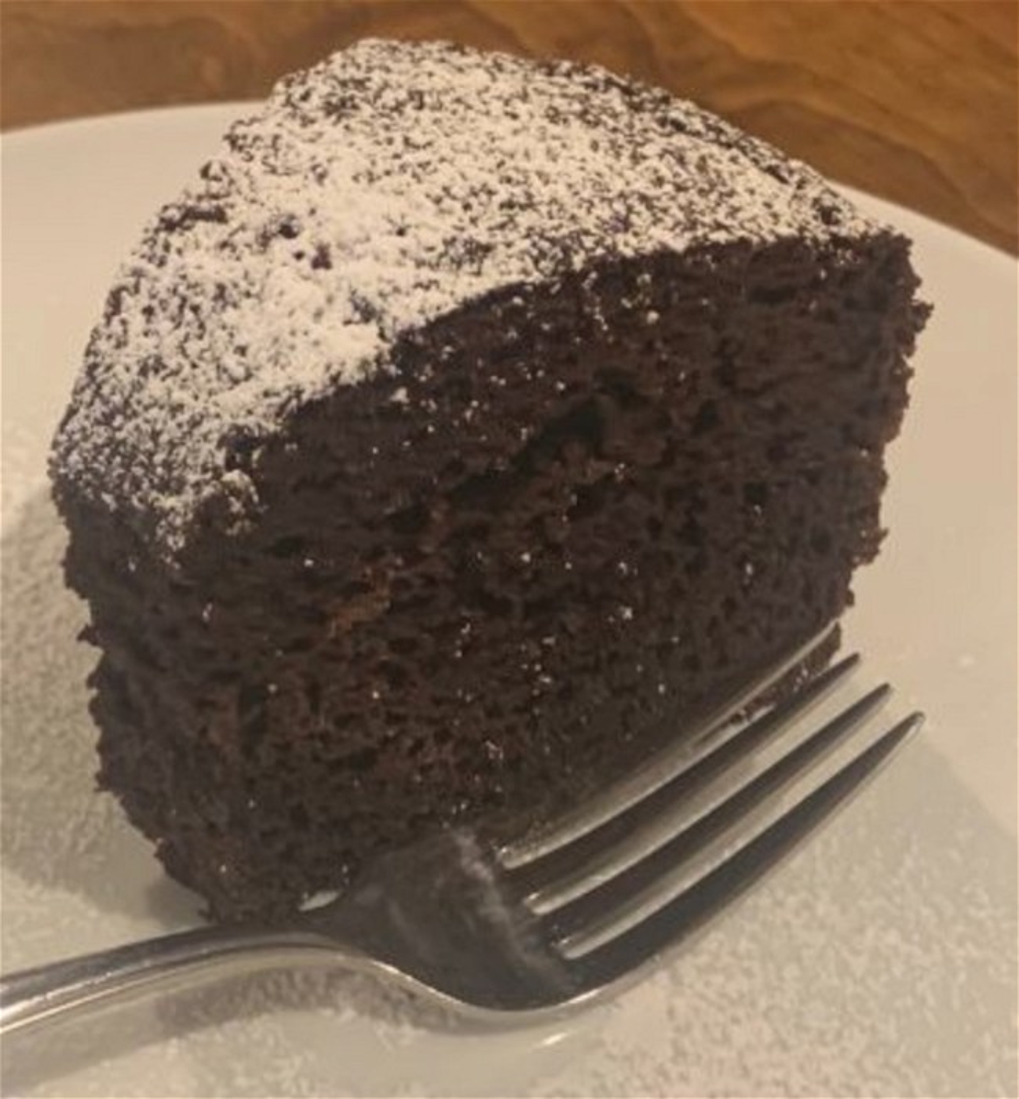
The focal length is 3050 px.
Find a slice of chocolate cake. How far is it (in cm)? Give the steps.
Pixel: (460, 457)
Edge pixels: (102, 770), (805, 168)
Apparent size = √((805 − 102)² + (770 − 168)²) = 926 px
True size ≈ 9.8 cm
Depth = focal length × true size / apparent size = 3050 × 9.8 / 926 = 32.3 cm
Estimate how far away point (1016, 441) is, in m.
0.375
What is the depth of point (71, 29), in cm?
42.5
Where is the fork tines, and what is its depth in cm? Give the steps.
Pixel: (698, 828)
Edge pixels: (544, 932), (889, 696)
Apparent size = √((889 − 544)² + (932 − 696)²) = 418 px
True size ≈ 4.6 cm
Depth = focal length × true size / apparent size = 3050 × 4.6 / 418 = 33.6 cm
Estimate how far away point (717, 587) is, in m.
0.351
